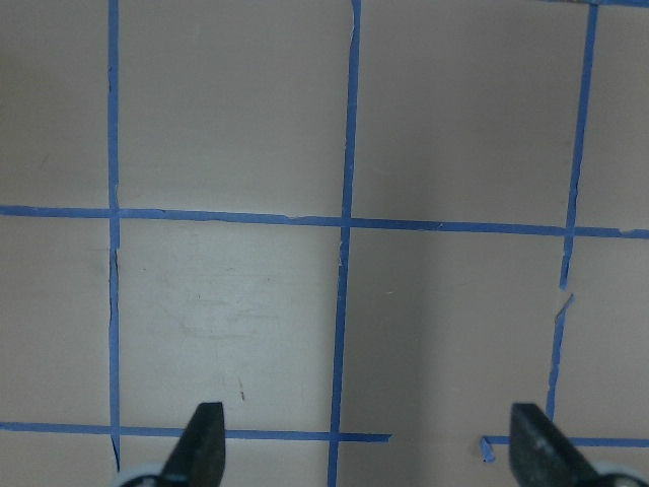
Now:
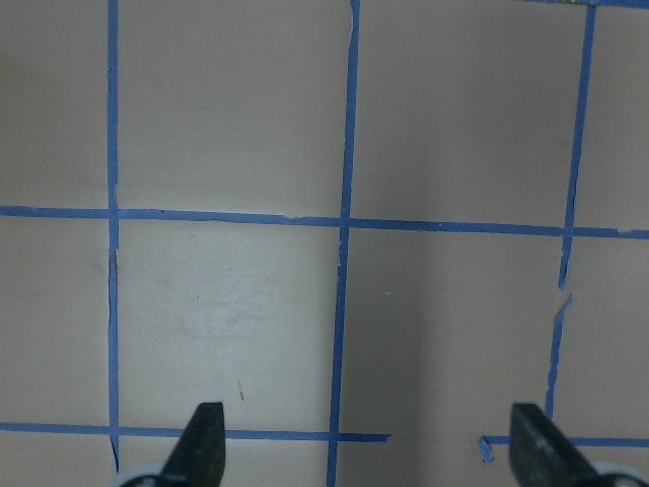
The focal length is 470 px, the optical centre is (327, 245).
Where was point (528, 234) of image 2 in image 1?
[530, 234]
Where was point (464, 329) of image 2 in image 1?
[466, 329]
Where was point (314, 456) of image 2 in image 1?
[315, 456]
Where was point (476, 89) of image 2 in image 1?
[477, 89]
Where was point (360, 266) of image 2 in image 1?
[361, 266]
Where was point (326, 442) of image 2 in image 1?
[326, 442]
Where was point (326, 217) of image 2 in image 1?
[327, 217]
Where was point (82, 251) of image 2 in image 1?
[83, 250]
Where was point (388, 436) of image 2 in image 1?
[389, 436]
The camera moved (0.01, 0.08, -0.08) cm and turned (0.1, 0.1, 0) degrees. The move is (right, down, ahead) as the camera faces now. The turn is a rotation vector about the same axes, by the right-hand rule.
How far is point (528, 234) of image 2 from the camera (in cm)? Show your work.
In image 1: (530, 234)
Lens distortion: small
With the camera's turn undone = (530, 234) rotated by (-0.1, -0.1, 0) degrees = (529, 235)
Parallax in x = 529 - 528 = 1 px, too small to triangulate
Depth by eye ≈ 50.5 cm
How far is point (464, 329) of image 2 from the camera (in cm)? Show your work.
In image 1: (466, 329)
Lens distortion: small
With the camera's turn undone = (466, 329) rotated by (-0.1, -0.1, 0) degrees = (465, 330)
Parallax in x = 465 - 464 = 1 px, too small to triangulate
Depth by eye ≈ 51.5 cm
